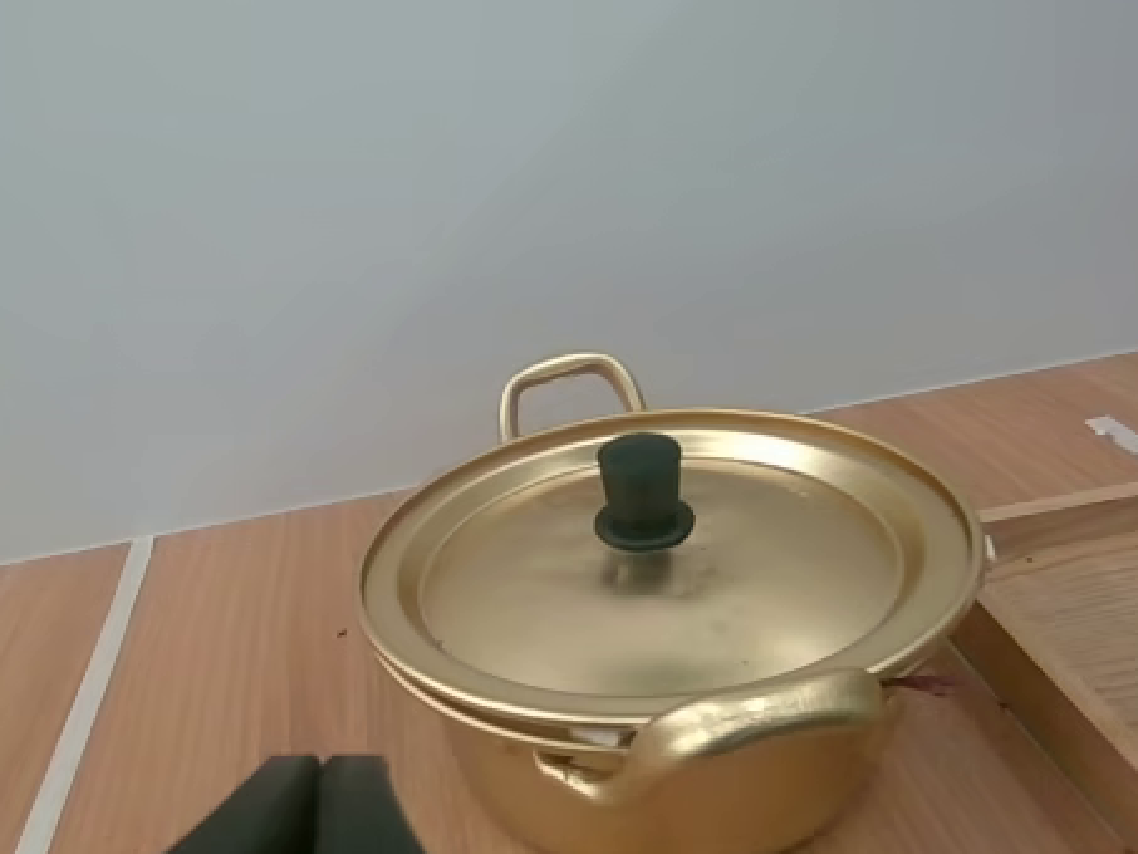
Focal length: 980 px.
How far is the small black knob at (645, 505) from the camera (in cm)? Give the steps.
Physical size ≈ 3.3 cm
Edges: (645, 433), (645, 551)
Apparent size = 551 - 433 = 118 px
Distance = focal length · physical size / apparent size = 980 · 3.3 / 118 = 27.4 cm
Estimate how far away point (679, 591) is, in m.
0.254
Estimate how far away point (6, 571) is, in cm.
50.0
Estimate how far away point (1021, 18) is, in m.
0.401
